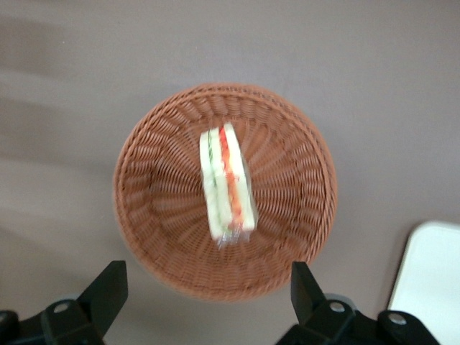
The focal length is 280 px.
Select the object closer to the gripper's fingertips: the reddish-brown wicker basket near (x=159, y=202) or the sandwich near (x=228, y=185).
=> sandwich
Which side should the gripper move toward to decrease its distance from the cream tray near (x=433, y=288)?
=> right
To get the sandwich near (x=228, y=185) to the cream tray near (x=433, y=288), which way does it have to go in the frame: down or up?
=> down
